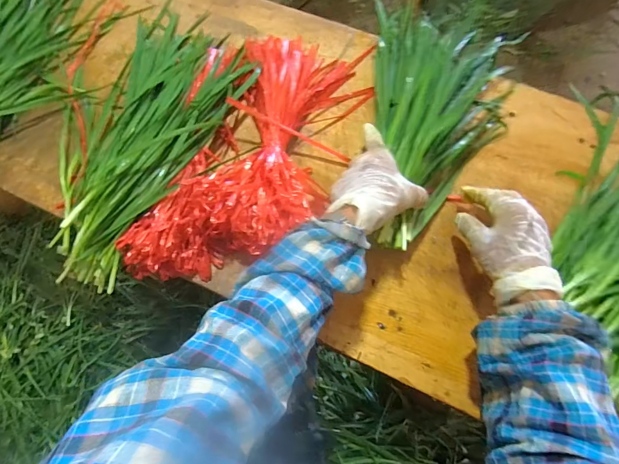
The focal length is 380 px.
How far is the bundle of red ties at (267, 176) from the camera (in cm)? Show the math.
Edges: (314, 46), (163, 279)
True size ≈ 35.6 cm
Size in the image = √((314 - 163)² + (279 - 46)²) = 278 px
Depth = focal length × true size / size in the image = 380 × 35.6 / 278 = 48.7 cm
